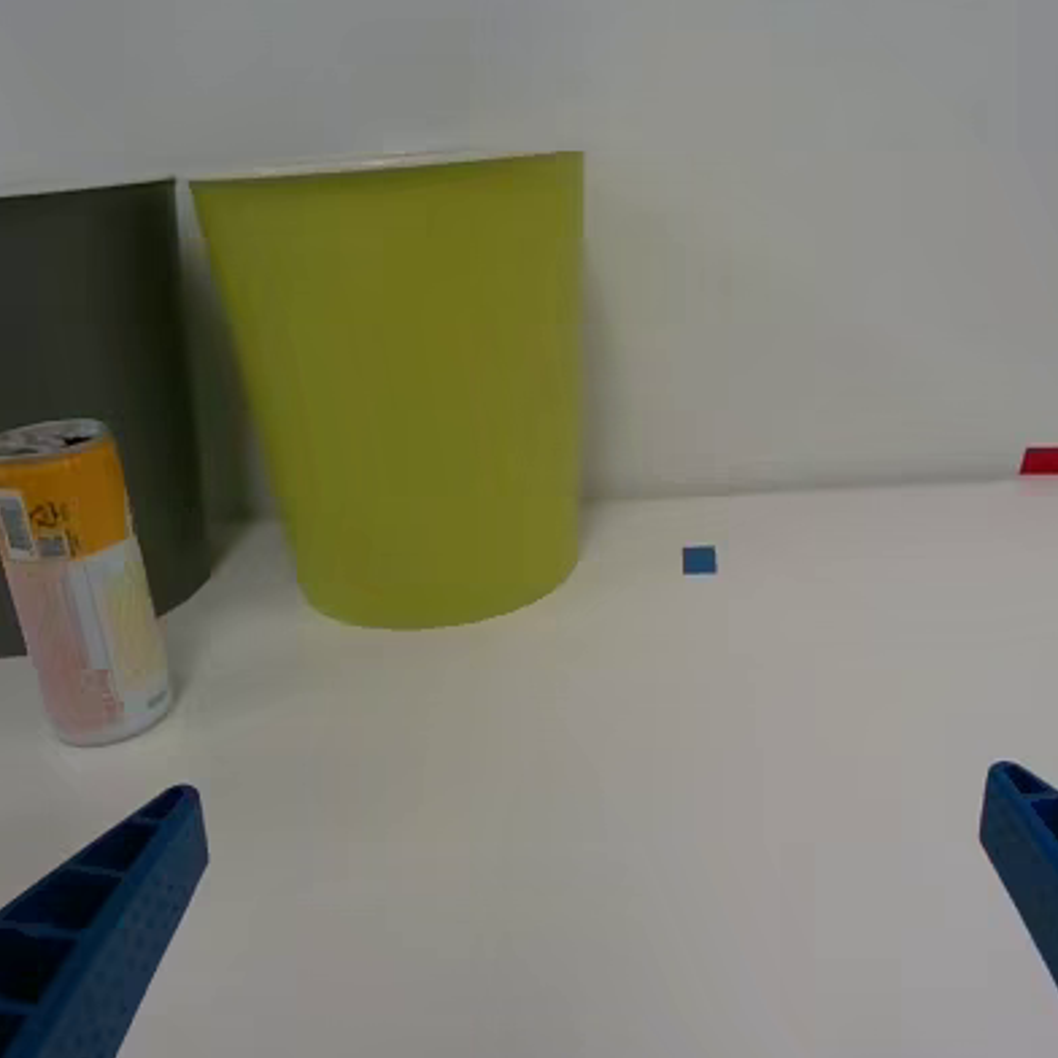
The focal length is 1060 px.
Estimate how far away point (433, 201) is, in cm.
46.9
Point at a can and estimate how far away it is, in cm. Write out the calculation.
Pixel: (60, 516)
Opposite edges: (37, 425), (124, 736)
Size in pixels = √((124 - 37)² + (736 - 425)²) = 323 px
Actual size ≈ 13.9 cm
Distance = focal length · actual size / size in pixels = 1060 · 13.9 / 323 = 45.6 cm
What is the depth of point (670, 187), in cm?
64.1
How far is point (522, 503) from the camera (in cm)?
55.0
